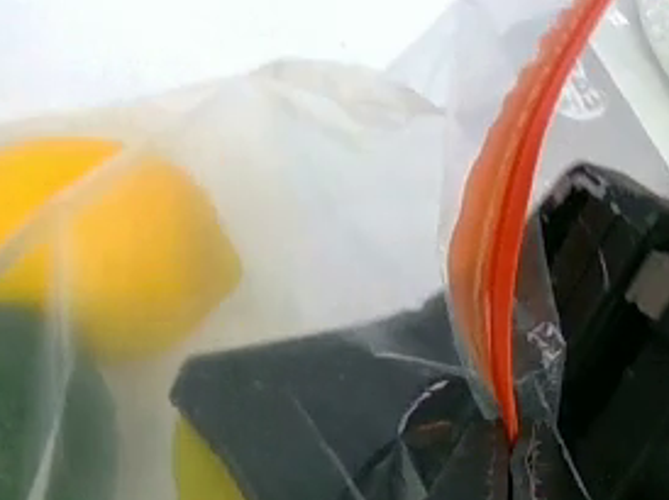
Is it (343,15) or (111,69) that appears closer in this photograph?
(111,69)

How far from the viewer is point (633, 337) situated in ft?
0.516

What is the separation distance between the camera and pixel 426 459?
17.5cm

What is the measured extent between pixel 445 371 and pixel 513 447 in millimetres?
45

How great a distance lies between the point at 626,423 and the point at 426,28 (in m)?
0.331

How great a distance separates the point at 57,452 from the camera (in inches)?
11.06

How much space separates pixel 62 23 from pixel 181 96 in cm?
4.8

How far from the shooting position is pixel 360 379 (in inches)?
7.44

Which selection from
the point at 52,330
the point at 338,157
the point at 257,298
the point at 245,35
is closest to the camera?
the point at 52,330

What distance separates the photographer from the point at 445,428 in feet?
0.577

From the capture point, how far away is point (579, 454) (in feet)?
0.517

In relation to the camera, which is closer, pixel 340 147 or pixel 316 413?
pixel 316 413

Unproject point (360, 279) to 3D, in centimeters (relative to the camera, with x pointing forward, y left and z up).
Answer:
(34.1, -1.0, -1.1)

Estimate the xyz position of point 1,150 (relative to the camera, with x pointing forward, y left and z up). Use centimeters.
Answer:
(34.4, 10.9, 3.2)

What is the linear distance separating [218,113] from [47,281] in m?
0.111

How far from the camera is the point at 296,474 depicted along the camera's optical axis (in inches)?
7.69

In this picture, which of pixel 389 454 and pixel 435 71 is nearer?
pixel 389 454

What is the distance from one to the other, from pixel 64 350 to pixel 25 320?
0.014 m

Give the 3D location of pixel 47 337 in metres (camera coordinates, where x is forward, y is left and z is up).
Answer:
(0.291, 0.081, -0.026)

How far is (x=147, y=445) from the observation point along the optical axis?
0.962 feet

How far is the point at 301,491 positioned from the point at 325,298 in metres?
0.144

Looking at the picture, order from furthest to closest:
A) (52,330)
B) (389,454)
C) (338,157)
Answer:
(338,157) → (52,330) → (389,454)

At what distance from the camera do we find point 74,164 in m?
0.324
